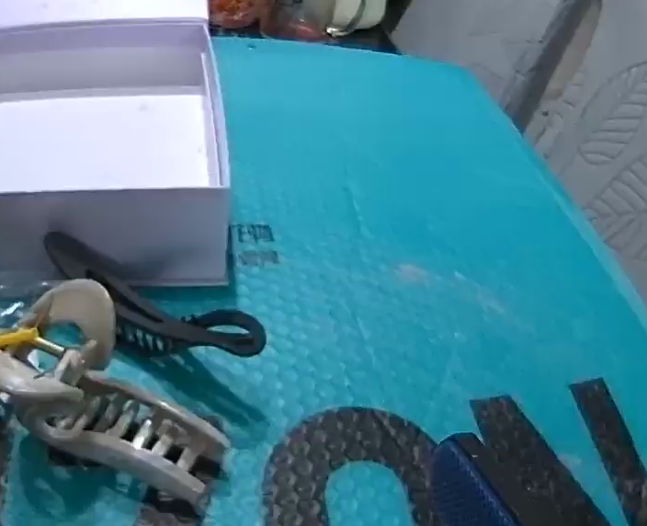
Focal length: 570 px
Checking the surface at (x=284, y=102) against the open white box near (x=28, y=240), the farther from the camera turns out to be the surface at (x=284, y=102).
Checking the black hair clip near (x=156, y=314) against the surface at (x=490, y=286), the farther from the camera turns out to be the surface at (x=490, y=286).
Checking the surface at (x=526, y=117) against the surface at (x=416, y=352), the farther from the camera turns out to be the surface at (x=526, y=117).
